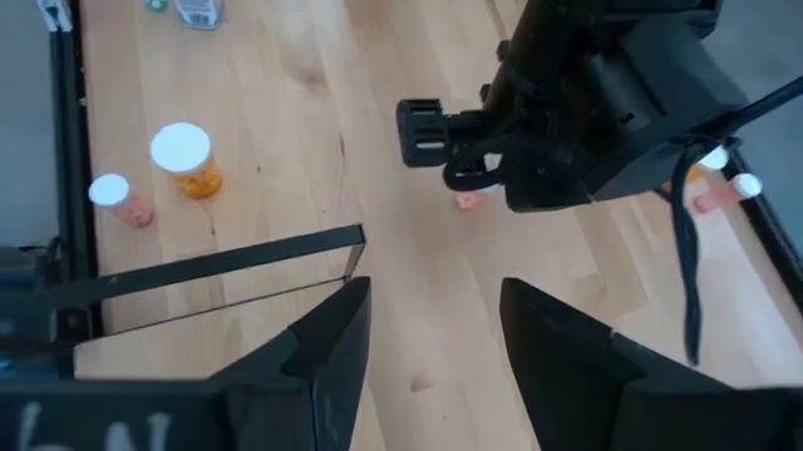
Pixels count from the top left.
If you stood in front of the camera facing into its lens, which hand would be on the side of the small bottle at (113, 196): right or left?
Options: left | right
right

If this photo were cropped to just its right half, would most of the white cap at (182, 143) survive the crop?
Options: yes | no
no

